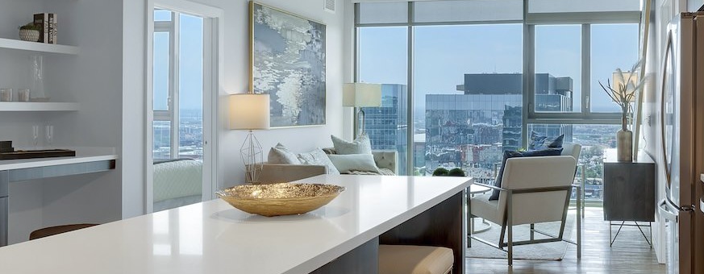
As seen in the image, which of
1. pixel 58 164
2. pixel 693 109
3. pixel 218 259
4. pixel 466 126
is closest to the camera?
pixel 218 259

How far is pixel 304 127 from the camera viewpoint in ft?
24.6

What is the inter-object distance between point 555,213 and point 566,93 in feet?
9.21

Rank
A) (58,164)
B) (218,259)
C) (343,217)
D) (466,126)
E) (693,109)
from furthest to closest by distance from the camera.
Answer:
(466,126), (58,164), (693,109), (343,217), (218,259)

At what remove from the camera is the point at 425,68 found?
8260 millimetres

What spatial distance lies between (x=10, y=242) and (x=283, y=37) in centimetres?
302

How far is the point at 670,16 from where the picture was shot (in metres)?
4.62

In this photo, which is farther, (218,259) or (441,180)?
(441,180)

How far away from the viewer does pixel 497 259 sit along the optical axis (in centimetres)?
528

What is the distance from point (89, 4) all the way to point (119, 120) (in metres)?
0.81

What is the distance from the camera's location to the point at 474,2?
8.02 metres

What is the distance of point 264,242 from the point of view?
1.75m

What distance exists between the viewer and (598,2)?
24.4ft

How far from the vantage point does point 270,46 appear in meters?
6.76

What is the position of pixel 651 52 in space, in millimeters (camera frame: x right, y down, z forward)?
(2633, -740, 5801)

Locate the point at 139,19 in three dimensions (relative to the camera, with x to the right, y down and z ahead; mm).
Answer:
(-1433, -816, 5168)

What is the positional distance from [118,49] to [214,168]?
59.2 inches

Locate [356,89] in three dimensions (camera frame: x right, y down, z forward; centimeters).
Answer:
(8, -52, 786)

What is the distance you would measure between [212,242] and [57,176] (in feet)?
11.2

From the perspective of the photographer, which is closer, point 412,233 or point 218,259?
point 218,259

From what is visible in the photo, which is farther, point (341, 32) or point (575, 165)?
point (341, 32)

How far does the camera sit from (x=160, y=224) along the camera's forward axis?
2.14 metres

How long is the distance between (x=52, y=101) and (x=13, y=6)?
67cm
